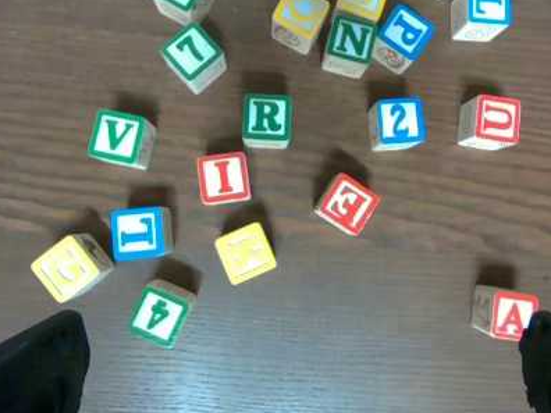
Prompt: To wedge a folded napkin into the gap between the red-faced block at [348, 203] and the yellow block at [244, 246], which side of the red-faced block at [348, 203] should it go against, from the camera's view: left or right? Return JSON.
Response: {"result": "left"}

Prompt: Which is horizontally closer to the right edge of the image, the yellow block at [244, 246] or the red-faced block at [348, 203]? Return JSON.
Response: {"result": "the red-faced block"}

